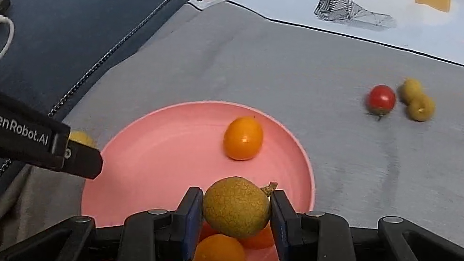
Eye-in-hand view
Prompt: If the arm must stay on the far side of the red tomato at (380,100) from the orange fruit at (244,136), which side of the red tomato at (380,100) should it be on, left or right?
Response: right

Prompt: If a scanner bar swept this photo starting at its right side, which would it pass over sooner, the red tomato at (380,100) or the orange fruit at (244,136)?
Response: the red tomato

